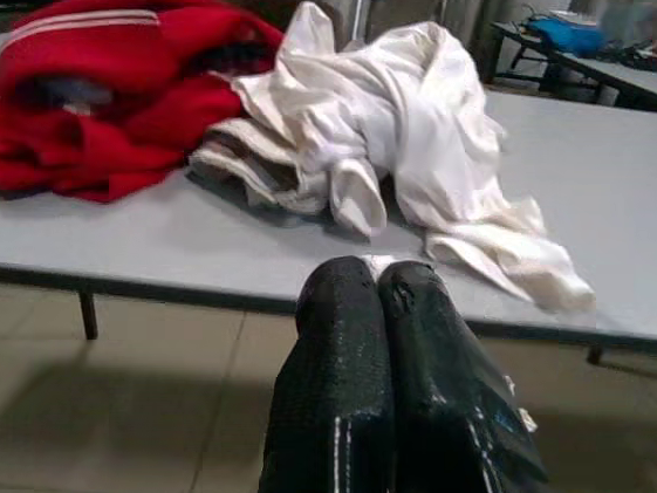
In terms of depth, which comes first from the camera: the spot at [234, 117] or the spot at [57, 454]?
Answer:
the spot at [234, 117]
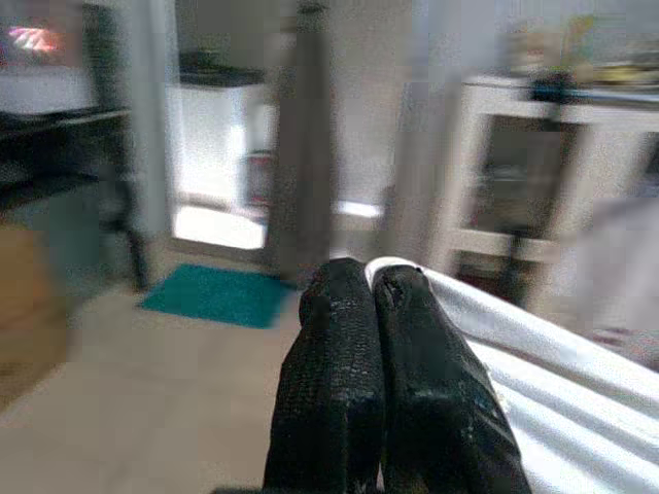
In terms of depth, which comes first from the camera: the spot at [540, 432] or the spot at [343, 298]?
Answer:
the spot at [343, 298]
